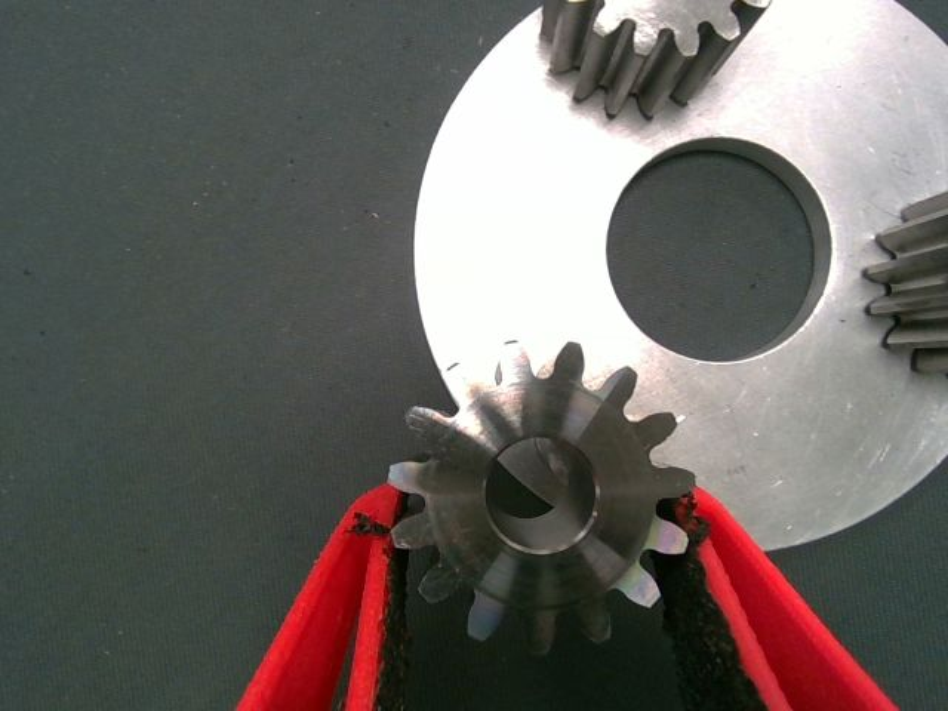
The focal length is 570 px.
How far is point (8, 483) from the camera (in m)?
0.142
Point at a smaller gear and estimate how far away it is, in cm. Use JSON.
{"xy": [653, 51], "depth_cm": 11.1}
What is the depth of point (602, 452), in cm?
7.7
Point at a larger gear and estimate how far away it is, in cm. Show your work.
Pixel: (548, 437)
Edge pixels: (423, 582), (669, 415)
Size in pixels = √((669 - 423)² + (582 - 415)²) = 297 px
Actual size ≈ 4.3 cm
Distance = focal length · actual size / size in pixels = 570 · 4.3 / 297 = 8.3 cm
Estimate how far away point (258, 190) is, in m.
0.142
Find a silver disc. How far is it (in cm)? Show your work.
Pixel: (808, 433)
Edge pixels: (416, 274), (861, 274)
Size in pixels = 861 - 416 = 445 px
Actual size ≈ 10.4 cm
Distance = focal length · actual size / size in pixels = 570 · 10.4 / 445 = 13.3 cm
